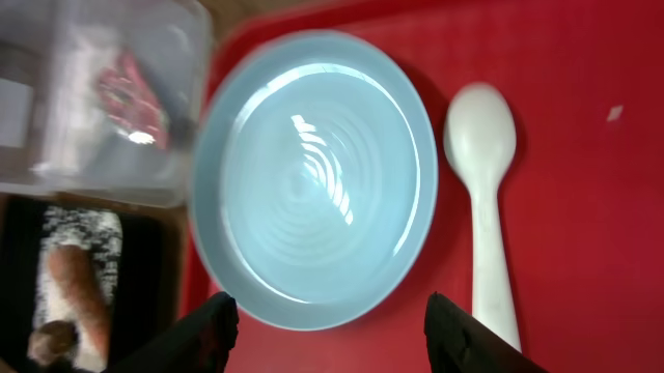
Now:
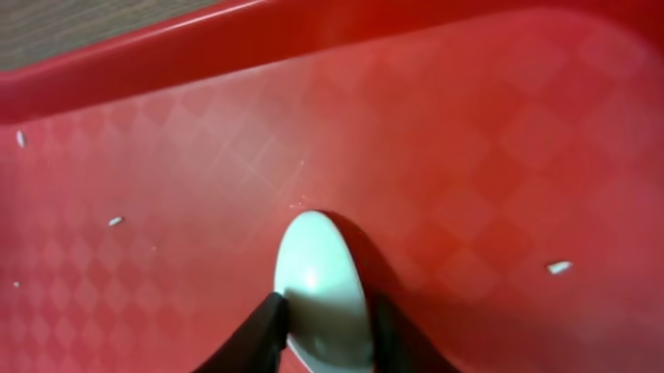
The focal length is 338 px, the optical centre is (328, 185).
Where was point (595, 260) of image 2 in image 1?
[633, 108]
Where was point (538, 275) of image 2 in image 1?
[598, 118]
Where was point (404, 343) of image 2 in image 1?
on the gripper
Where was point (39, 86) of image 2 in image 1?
[312, 16]
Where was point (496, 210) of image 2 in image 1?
[577, 83]
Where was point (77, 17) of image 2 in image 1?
out of view
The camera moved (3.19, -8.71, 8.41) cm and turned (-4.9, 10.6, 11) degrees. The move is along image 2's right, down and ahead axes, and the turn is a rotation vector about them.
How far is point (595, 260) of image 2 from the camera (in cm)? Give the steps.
In image 1: (633, 108)
Lens distortion: small
With the camera's turn undone = (633, 108) rotated by (4.9, -10.6, -11) degrees = (522, 43)
Disparity in y = 43 − 260 = -217 px
Pixels from centre = 43 − 185 = -142 px
Depth = (focal length × move down − pixels from centre × move ahead) ÷ disparity = (338 × (-8.71) − (-142) × 8.41) ÷ (-217) = (-2943.98 − (-1194.22)) ÷ (-217) = -1749.76 ÷ (-217) = 8.1 cm
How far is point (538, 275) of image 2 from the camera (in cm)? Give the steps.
In image 1: (598, 118)
Lens distortion: small
With the camera's turn undone = (598, 118) rotated by (4.9, -10.6, -11) degrees = (495, 56)
Disparity in y = 56 − 275 = -219 px
Pixels from centre = 56 − 185 = -129 px
Depth = (focal length × move down − pixels from centre × move ahead) ÷ disparity = (338 × (-8.71) − (-129) × 8.41) ÷ (-219) = (-2943.98 − (-1084.89)) ÷ (-219) = -1859.09 ÷ (-219) = 8.5 cm
